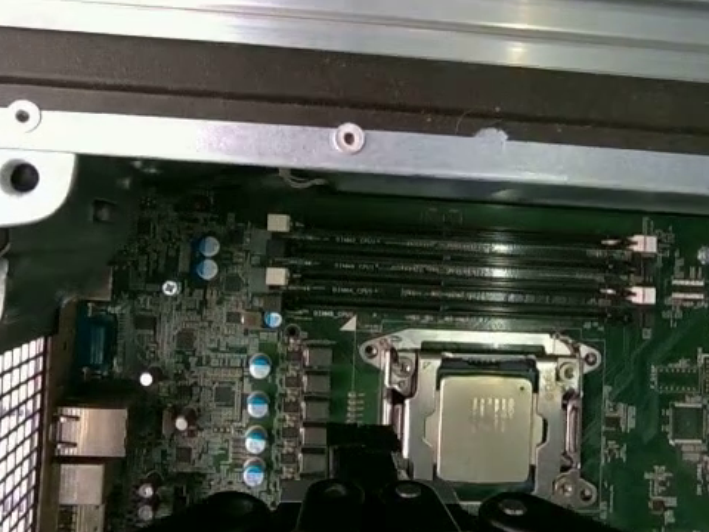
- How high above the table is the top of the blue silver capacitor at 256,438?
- 37 millimeters
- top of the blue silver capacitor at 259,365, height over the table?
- 37 millimeters
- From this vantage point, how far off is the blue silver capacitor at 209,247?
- 228 millimeters
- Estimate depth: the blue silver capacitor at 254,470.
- 226 millimeters
